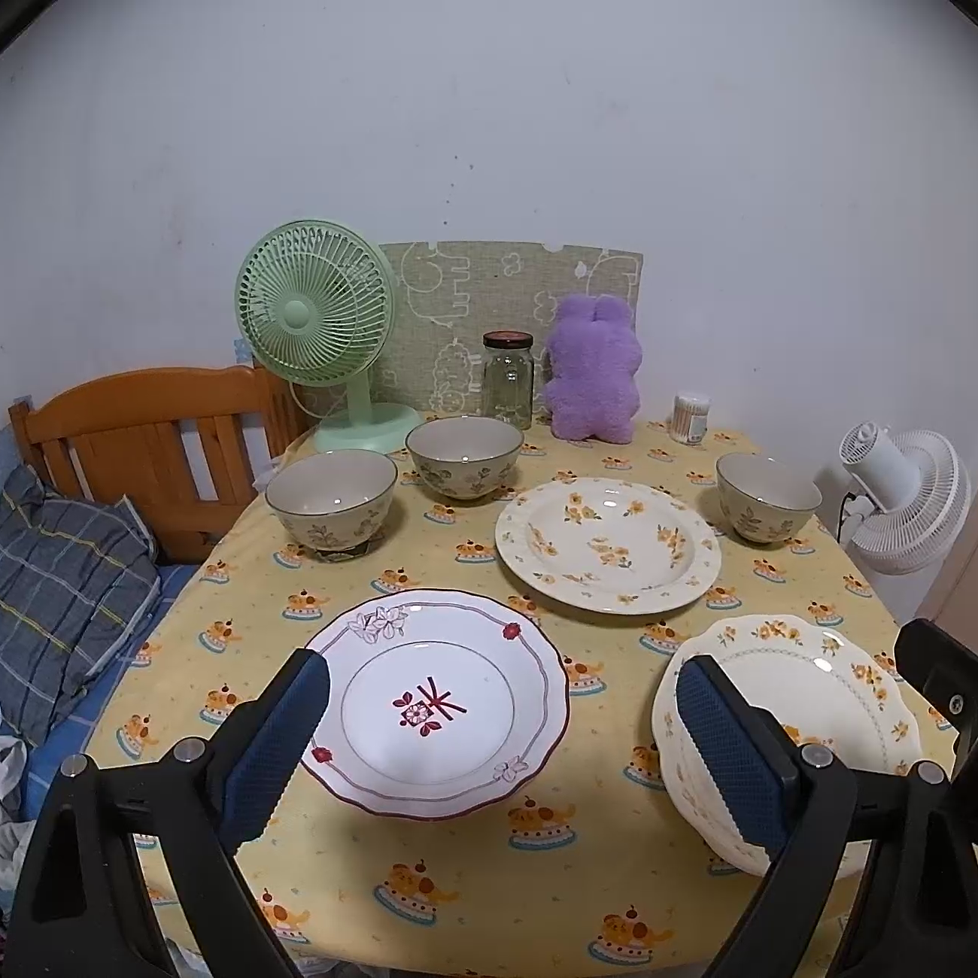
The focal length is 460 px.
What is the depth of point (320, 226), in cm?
41.0
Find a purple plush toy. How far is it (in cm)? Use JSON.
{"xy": [595, 376], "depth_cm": 61.5}
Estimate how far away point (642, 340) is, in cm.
68.3
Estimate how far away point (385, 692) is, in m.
0.296
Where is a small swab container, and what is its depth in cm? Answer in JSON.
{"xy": [691, 417], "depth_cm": 64.8}
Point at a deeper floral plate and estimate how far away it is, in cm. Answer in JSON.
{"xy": [606, 545], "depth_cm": 44.4}
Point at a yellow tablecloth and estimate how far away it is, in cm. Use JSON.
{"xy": [347, 888], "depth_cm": 18.4}
